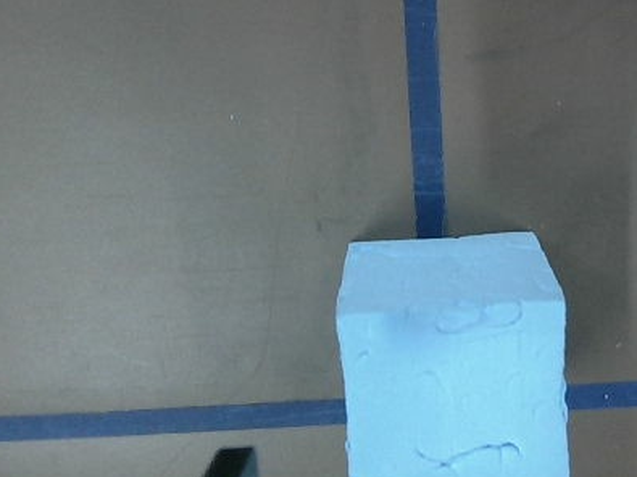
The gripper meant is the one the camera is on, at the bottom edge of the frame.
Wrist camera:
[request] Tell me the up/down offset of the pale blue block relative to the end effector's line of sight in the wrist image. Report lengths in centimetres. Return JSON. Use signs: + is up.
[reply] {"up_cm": 2.1}
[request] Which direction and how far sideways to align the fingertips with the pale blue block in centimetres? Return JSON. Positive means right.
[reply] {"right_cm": -0.6}
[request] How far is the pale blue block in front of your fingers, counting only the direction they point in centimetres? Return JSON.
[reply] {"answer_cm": 3.2}
